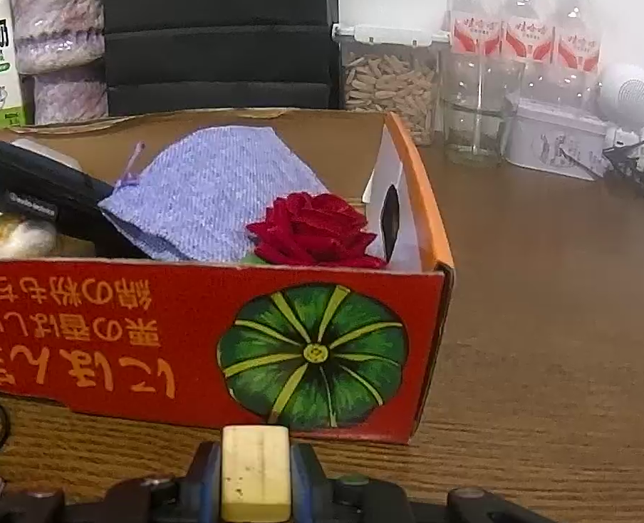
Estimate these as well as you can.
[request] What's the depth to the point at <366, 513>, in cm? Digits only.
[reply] 8.2
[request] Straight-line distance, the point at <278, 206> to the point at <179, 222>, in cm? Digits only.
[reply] 4.4
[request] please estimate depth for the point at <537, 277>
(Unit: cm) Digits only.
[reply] 31.4
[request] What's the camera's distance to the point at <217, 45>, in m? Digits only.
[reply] 0.542
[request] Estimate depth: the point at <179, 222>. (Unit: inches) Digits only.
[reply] 9.0
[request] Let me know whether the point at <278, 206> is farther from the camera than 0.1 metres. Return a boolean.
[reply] True
